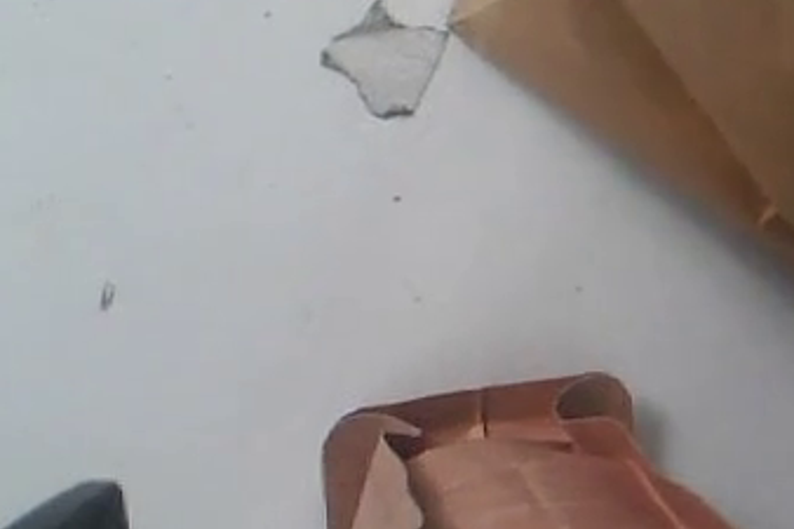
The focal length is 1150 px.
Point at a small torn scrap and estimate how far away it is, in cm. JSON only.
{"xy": [391, 57], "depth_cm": 22.9}
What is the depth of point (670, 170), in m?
0.21
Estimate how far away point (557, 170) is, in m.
0.24
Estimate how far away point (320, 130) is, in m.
0.23
